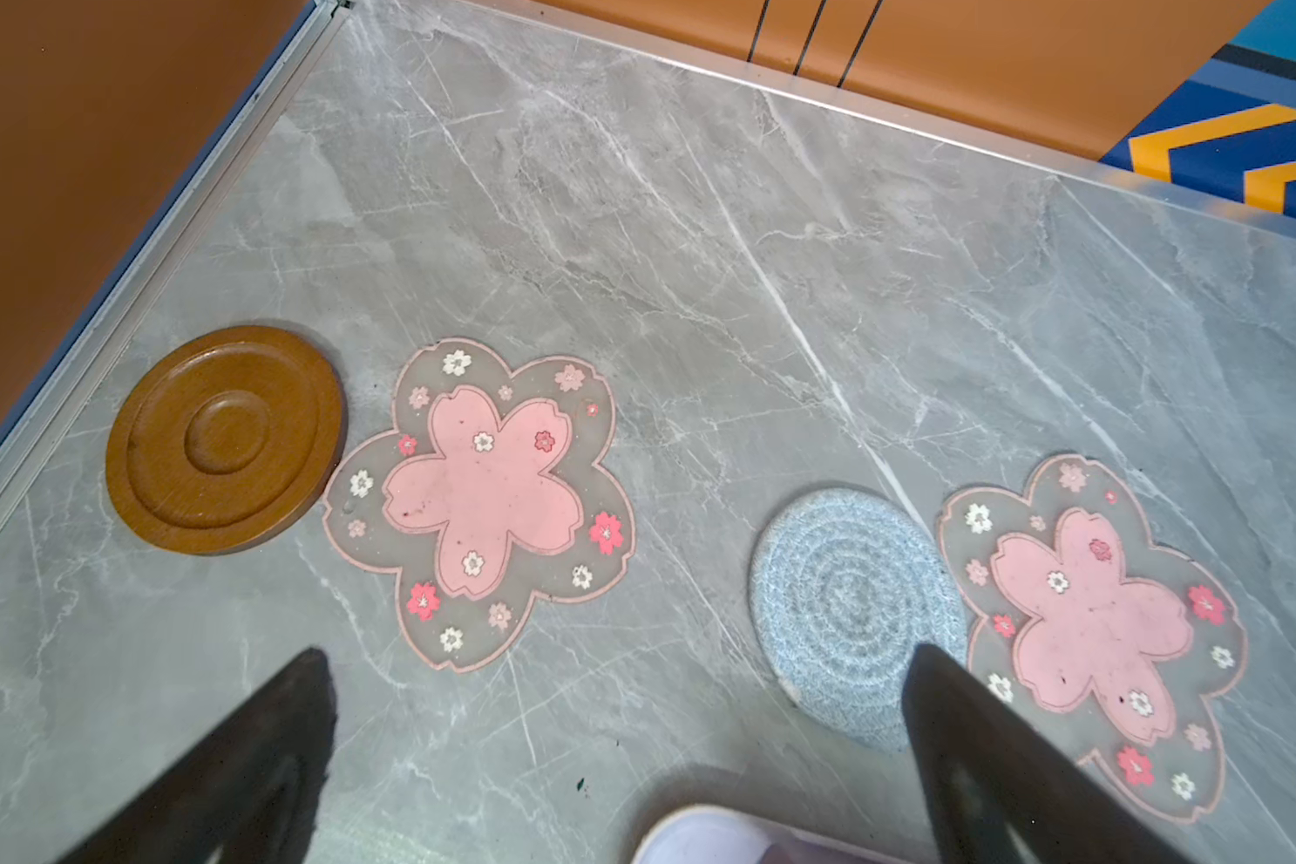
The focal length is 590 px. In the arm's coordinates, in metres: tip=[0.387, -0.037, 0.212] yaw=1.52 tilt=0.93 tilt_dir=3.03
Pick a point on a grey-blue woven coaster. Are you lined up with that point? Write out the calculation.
Grey-blue woven coaster: at (853, 587)
Spot straight below the gripper: (577, 668)
Gap right in the image ≈ 0.135 m
Gap up in the image ≈ 0.033 m
Image right, in the arm's axes = (cos(yaw), sin(yaw)) = (cos(1.52), sin(1.52)) = (0.051, 0.999)
Image up, in the arm's axes = (-sin(yaw), cos(yaw)) = (-0.999, 0.051)
Move = gap right × image right + gap up × image up = 0.135 × (0.051, 0.999) + 0.033 × (-0.999, 0.051) = (-0.026, 0.137) m
New position = tip + move = (0.387, -0.037) + (-0.026, 0.137) = (0.361, 0.100) m
Length of the move = √((-0.026)² + 0.137²) = 0.139 m
Lined up (within 0.02 m)? 0.139 ≥ 0.02, so no
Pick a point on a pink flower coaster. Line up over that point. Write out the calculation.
Pink flower coaster: at (476, 503)
Spot straight below the gripper: (577, 668)
Gap right in the image ≈ -0.054 m
Gap up in the image ≈ 0.070 m
Image right, in the arm's axes = (cos(yaw), sin(yaw)) = (cos(1.52), sin(1.52)) = (0.051, 0.999)
Image up, in the arm's axes = (-sin(yaw), cos(yaw)) = (-0.999, 0.051)
Move = gap right × image right + gap up × image up = -0.054 × (0.051, 0.999) + 0.070 × (-0.999, 0.051) = (-0.073, -0.050) m
New position = tip + move = (0.387, -0.037) + (-0.073, -0.050) = (0.314, -0.087) m
Length of the move = √((-0.073)² + (-0.050)²) = 0.088 m
Lined up already (within 0.02 m)? 0.088 ≥ 0.02, so no
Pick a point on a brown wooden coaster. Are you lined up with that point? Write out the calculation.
Brown wooden coaster: at (226, 438)
Spot straight below the gripper: (577, 668)
Gap right in the image ≈ -0.181 m
Gap up in the image ≈ 0.099 m
Image right, in the arm's axes = (cos(yaw), sin(yaw)) = (cos(1.52), sin(1.52)) = (0.051, 0.999)
Image up, in the arm's axes = (-sin(yaw), cos(yaw)) = (-0.999, 0.051)
Move = gap right × image right + gap up × image up = -0.181 × (0.051, 0.999) + 0.099 × (-0.999, 0.051) = (-0.108, -0.176) m
New position = tip + move = (0.387, -0.037) + (-0.108, -0.176) = (0.279, -0.213) m
Length of the move = √((-0.108)² + (-0.176)²) = 0.206 m
Lined up (within 0.02 m)? 0.206 ≥ 0.02, so no
